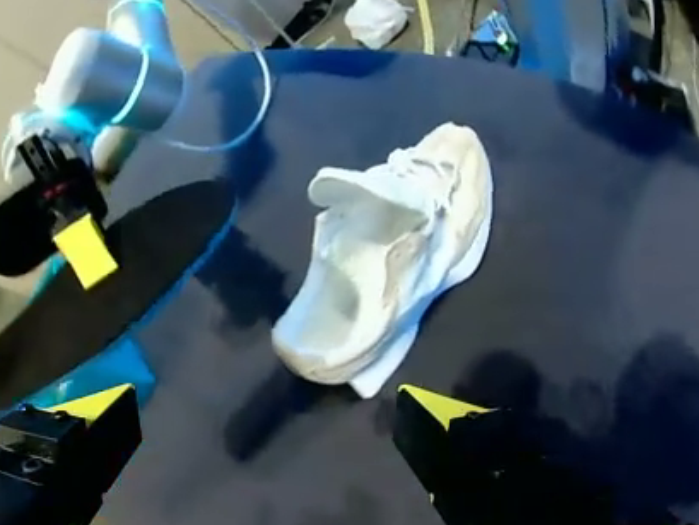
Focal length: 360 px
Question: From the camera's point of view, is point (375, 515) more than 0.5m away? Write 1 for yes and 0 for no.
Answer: 0

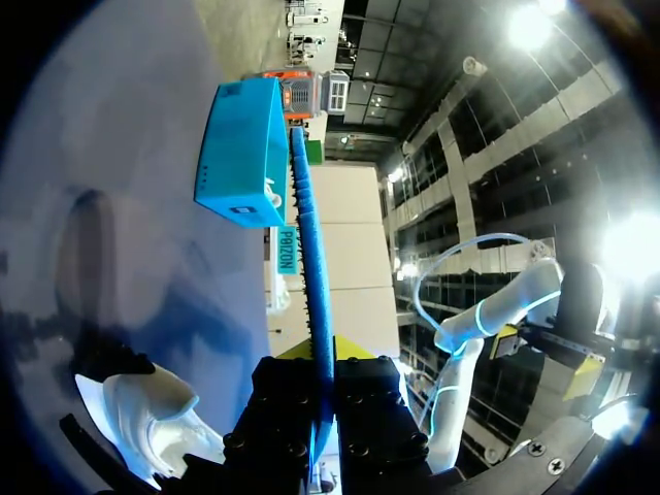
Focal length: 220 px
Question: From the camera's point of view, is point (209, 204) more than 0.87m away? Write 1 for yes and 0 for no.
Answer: 0

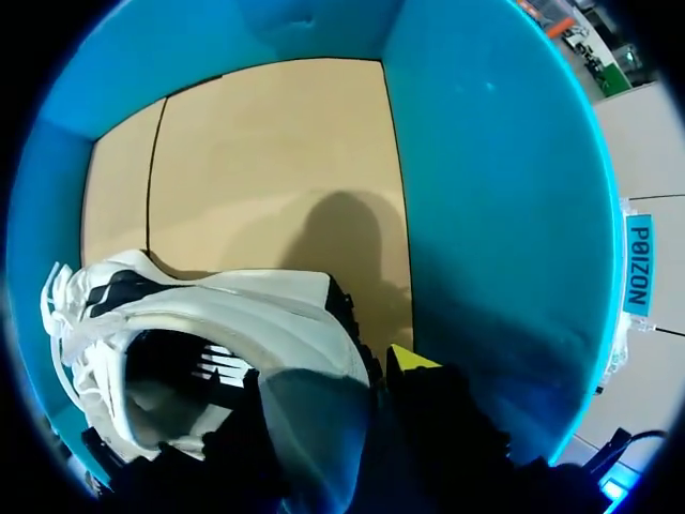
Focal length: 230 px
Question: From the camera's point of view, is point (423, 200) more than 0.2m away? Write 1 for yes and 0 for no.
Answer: 0

